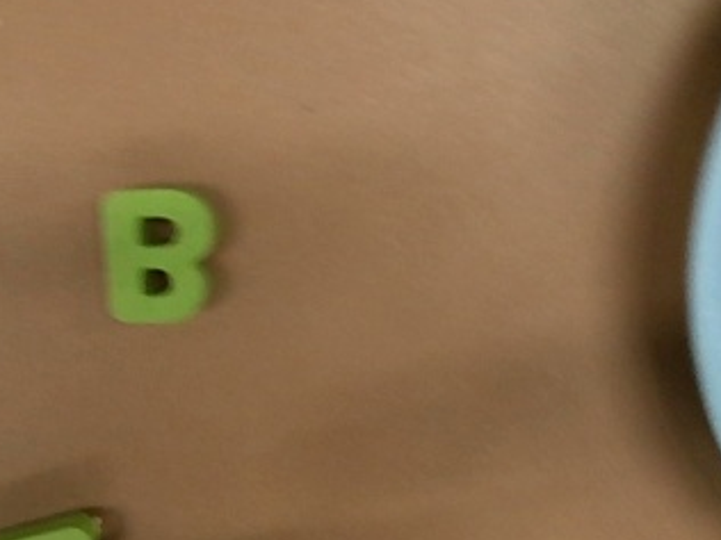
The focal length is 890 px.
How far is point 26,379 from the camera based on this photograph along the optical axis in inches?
8.41

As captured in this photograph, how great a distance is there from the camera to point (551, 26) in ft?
0.67

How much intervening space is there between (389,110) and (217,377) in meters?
0.08

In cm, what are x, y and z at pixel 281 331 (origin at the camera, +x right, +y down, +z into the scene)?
(-1.9, 1.5, 21.4)

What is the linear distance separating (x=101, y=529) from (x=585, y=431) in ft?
0.41

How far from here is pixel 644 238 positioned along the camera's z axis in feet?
0.70

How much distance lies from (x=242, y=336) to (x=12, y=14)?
0.298 ft

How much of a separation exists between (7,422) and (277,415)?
6.8 cm

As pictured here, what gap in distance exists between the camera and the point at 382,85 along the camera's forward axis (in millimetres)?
206

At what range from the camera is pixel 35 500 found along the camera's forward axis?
219 millimetres

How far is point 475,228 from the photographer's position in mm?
211

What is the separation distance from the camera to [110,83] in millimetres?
203

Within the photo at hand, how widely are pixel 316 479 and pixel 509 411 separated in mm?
51

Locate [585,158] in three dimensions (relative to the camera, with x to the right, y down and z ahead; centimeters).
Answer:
(5.1, -2.5, 21.0)

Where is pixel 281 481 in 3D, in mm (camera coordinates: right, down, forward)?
(-20, 54, 219)

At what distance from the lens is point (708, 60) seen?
20.7cm

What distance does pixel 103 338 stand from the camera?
21.2 cm
